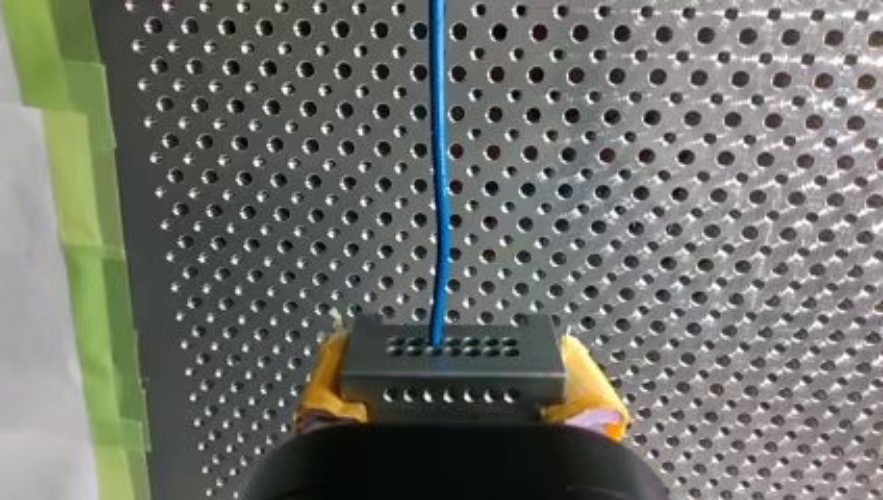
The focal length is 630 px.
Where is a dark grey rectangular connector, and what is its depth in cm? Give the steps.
Pixel: (480, 380)
Edges: (344, 367), (563, 367)
Span in pixels = 563 − 344 = 219 px
Real span ≈ 4.0 cm
Distance = focal length × real span ÷ span in pixels = 630 × 4.0 ÷ 219 = 11.5 cm
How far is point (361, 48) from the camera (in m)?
0.33
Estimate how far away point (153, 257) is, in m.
0.38
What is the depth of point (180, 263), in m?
0.38
